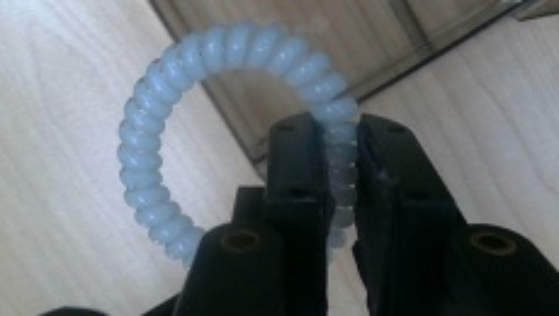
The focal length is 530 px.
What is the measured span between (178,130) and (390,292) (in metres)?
0.122

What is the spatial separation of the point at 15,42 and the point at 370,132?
0.137 m

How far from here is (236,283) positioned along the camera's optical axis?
0.215 ft

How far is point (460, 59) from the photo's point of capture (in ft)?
0.610

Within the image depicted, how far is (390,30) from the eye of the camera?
0.183m

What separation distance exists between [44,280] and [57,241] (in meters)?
0.016

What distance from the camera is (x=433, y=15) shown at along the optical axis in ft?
0.598

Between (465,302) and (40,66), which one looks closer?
(465,302)

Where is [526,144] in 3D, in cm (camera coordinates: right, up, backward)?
(9.1, 0.5, -19.3)

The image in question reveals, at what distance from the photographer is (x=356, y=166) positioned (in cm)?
10.9

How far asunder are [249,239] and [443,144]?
134 mm

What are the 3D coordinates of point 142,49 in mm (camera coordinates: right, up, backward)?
(-47, 37, -181)

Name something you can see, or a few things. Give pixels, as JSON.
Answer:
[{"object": "pale blue spiral hair tie", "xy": [185, 130]}]

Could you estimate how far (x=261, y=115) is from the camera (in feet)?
0.613

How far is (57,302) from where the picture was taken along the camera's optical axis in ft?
0.645

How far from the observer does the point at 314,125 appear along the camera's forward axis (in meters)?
0.106

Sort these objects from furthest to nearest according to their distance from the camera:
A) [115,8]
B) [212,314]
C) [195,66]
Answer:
[115,8] > [195,66] > [212,314]

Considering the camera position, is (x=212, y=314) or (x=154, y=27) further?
(x=154, y=27)
